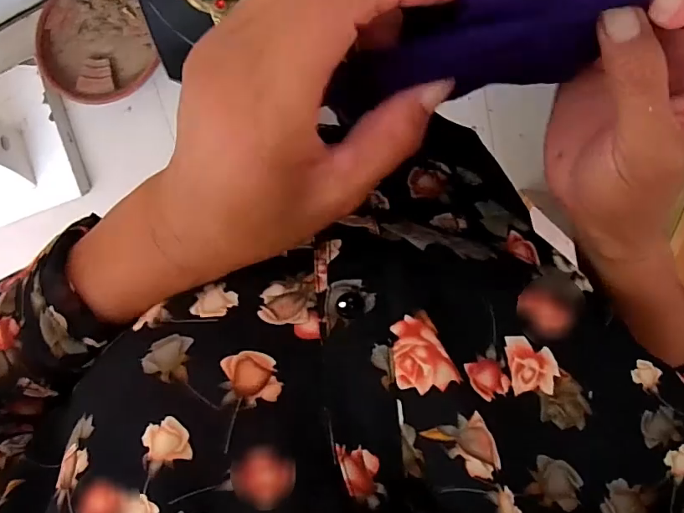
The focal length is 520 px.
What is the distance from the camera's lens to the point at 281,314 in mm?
208

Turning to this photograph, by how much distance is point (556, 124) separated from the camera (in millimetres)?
209

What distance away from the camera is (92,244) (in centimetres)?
21.8

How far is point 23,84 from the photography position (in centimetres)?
113.1

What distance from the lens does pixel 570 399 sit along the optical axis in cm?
18.0

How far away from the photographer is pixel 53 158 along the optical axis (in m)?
1.236

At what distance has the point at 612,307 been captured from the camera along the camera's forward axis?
9.08 inches

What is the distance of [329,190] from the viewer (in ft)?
0.579

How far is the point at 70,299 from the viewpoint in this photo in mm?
212
